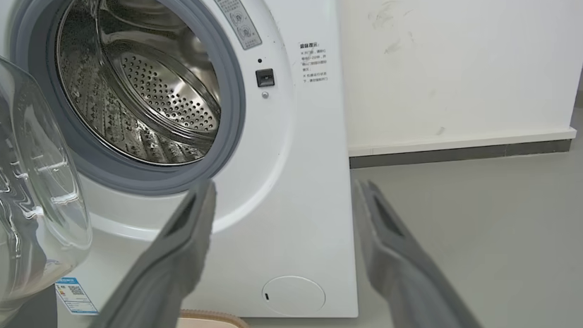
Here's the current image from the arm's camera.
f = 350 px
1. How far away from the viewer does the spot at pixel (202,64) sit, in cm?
82.9 cm
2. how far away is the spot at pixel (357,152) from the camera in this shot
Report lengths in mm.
1114 mm
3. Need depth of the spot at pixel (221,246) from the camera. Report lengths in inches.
22.8 in
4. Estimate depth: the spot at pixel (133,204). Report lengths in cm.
57.6 cm
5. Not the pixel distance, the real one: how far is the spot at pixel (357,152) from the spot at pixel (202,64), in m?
0.546 m
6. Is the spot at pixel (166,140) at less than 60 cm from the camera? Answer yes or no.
no
